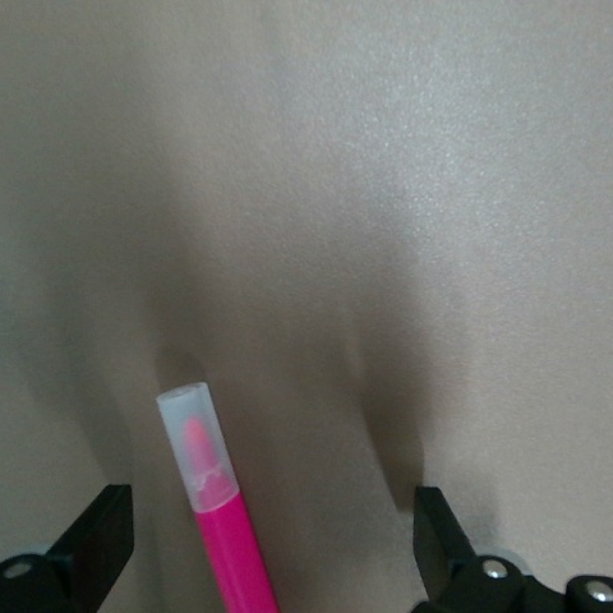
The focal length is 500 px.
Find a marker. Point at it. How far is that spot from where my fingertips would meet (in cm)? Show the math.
Where the fingertips would meet: at (274, 499), depth ≈ 16.4 cm
Marker: at (187, 408), depth ≈ 14.1 cm
Forward = object depth − fingertip depth = 14.1 − 16.4 = -2.3 cm
Right of the fingertips ≈ -2.3 cm
Down from the fingertips ≈ -3.5 cm
Straight-line distance = √(forward² + right² + down²) = √((-2.3)² + (-2.3)² + (-3.5)²) = 4.8 cm
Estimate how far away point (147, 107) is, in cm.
13.9
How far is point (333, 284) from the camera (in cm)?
14.2
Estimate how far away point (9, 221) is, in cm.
14.7
